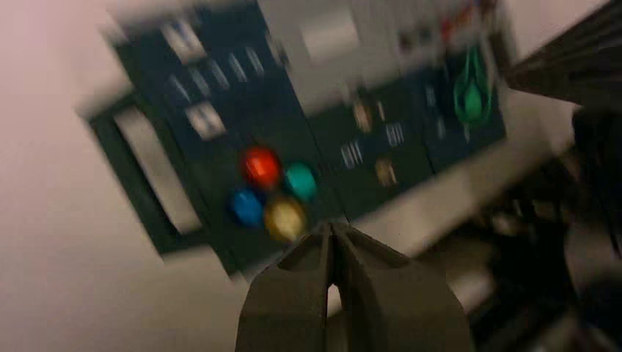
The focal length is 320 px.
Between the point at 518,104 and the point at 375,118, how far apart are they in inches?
7.00

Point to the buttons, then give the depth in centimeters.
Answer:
(273, 192), 25.8 centimeters

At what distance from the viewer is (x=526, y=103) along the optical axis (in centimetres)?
34.7

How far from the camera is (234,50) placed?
0.247m

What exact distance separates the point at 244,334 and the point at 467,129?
12.43 inches

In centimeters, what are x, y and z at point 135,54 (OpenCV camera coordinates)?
(-12.4, -8.8, 22.4)

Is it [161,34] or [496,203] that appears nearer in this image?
[161,34]

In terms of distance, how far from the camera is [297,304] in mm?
72

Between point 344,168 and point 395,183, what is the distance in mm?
54

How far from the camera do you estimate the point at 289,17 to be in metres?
0.259

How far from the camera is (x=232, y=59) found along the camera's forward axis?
0.809 ft

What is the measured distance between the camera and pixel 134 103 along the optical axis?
0.743 ft

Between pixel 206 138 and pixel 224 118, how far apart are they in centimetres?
2.1

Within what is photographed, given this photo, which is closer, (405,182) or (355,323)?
(355,323)

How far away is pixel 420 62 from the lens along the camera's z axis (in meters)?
0.298

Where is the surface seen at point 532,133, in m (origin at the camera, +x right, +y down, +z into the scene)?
(0.249, -0.050, 0.353)

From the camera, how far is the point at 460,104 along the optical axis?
0.291 m

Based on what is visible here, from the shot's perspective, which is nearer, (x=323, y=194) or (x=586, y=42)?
(x=586, y=42)
